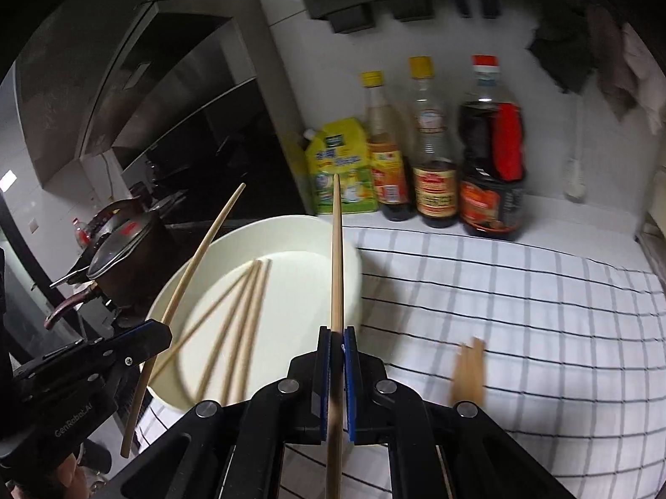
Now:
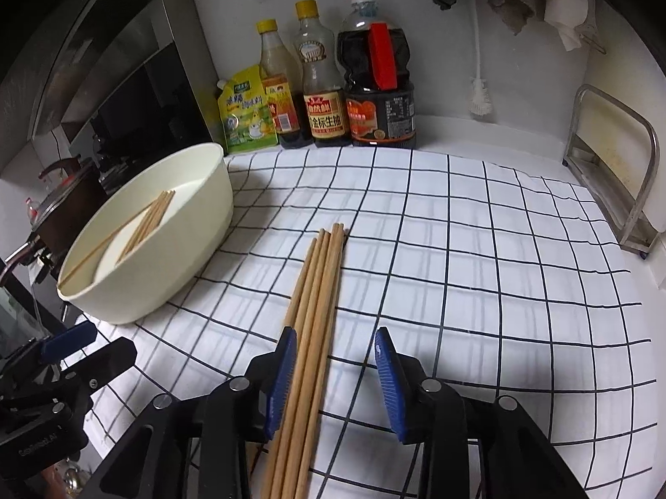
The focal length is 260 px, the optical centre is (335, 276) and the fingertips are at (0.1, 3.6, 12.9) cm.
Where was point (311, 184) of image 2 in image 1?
[436, 279]
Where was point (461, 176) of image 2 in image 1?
[568, 278]
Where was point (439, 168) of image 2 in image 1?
[550, 269]
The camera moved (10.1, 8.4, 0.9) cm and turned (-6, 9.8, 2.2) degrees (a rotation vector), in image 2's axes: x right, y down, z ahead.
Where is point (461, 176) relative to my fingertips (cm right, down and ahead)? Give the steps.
Same point in image 1: (568, 278)
Lens distortion: too large to triangulate
Depth by eye ≈ 26.3 cm
Right of the camera ≈ 14.9 cm
Down from the camera ≈ -11.8 cm
Offset = (right, down, depth) - fingertips = (14.9, -11.8, 26.3) - (0.1, 3.6, 12.9) = (14.8, -15.4, 13.4) cm
Between the fingers? no
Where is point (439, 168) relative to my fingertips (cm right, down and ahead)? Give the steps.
Same point in image 1: (550, 269)
Lens distortion: too large to triangulate
Depth by eye ≈ 27.5 cm
Right of the camera ≈ 12.5 cm
Down from the camera ≈ -13.1 cm
Offset = (right, down, depth) - fingertips = (12.5, -13.1, 27.5) - (0.1, 3.6, 12.9) = (12.4, -16.7, 14.6) cm
Between the fingers? no
